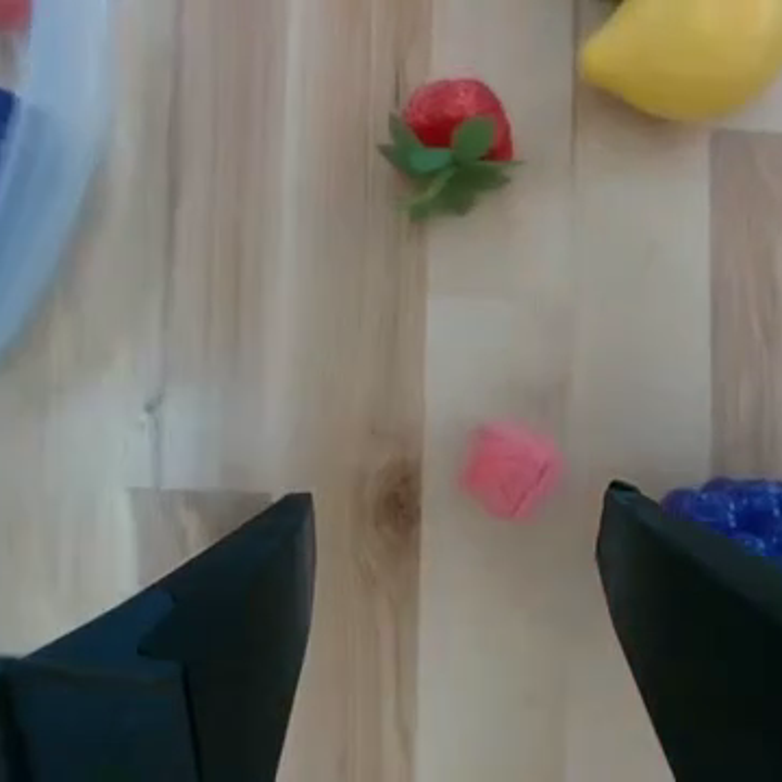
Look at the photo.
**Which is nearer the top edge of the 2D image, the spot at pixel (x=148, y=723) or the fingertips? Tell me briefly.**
The fingertips are nearer the top of the 2D image than the spot at pixel (x=148, y=723).

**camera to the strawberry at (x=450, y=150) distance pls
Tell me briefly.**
18.5 cm or so.

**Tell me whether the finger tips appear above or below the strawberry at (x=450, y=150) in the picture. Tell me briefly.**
In the picture, the finger tips are below the strawberry at (x=450, y=150).

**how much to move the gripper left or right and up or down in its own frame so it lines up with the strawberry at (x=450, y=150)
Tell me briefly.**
Shift 0.6 cm right and 5.3 cm up.

